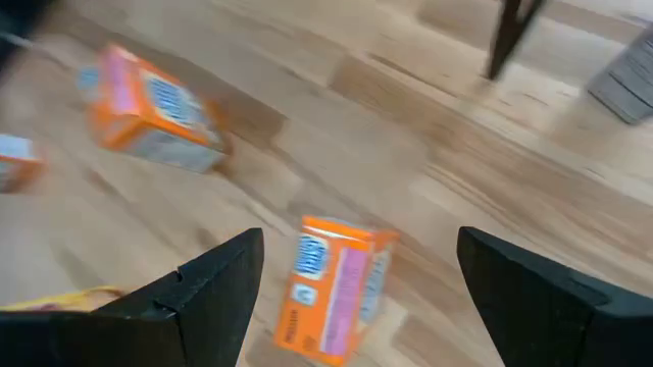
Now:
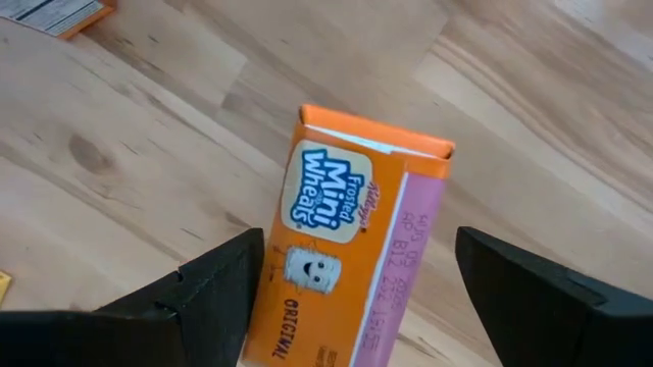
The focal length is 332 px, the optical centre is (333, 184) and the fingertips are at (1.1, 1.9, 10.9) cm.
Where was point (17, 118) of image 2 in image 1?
[171, 218]
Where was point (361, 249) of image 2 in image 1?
[325, 284]
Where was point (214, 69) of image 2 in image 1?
[283, 188]
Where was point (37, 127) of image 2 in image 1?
[180, 224]
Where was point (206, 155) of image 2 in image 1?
[273, 241]
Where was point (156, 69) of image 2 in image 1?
[251, 189]
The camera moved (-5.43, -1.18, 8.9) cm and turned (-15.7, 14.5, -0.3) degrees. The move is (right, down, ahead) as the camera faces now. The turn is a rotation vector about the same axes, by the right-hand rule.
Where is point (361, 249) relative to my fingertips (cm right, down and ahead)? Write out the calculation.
Same point in image 1: (325, 284)
Lens distortion: small
Without the rotation = (325, 284) rotated by (15.7, -14.5, 0.3) degrees = (240, 191)
Shift in x = 240 - 361 = -121 px
Pixels from centre = 240 - 333 = -93 px
Depth = (focal length * move right - pixels from centre * move ahead) / shift = (332 * (-5.43) - (-93) * 8.9) / (-121) = (-1802.76 - (-827.7)) / (-121) = -975.06 / (-121) = 8.1 cm
Right of the camera = (x - centre x) * depth / focal length = (361 - 333) * 8.1 / 332 = 0.7 cm
Down from the camera = (y - centre y) * depth / focal length = (249 - 184) * 8.1 / 332 = 1.6 cm
From the fingertips = (right, down, depth) - fingertips = (0.7, 1.6, 8.1) - (1.1, 1.9, 10.9) = (-0.4, -0.3, -2.8) cm
Between the fingers? maybe
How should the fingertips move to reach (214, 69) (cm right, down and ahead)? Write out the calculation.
Same point in image 1: (283, 188)
Lens distortion: small
Without the rotation = (283, 188) rotated by (15.7, -14.5, 0.3) degrees = (188, 91)
Shift in x = 188 - 214 = -26 px
Pixels from centre = 188 - 333 = -145 px
Depth = (focal length * move right - pixels from centre * move ahead) / shift = (332 * (-5.43) - (-145) * 8.9) / (-26) = (-1802.76 - (-1290.5)) / (-26) = -512.26 / (-26) = 19.7 cm
Right of the camera = (x - centre x) * depth / focal length = (214 - 333) * 19.7 / 332 = -7.1 cm
Down from the camera = (y - centre y) * depth / focal length = (69 - 184) * 19.7 / 332 = -6.8 cm
From the fingertips = (right, down, depth) - fingertips = (-7.1, -6.8, 19.7) - (1.1, 1.9, 10.9) = (-8.2, -8.7, 8.8) cm
Between the fingers? no
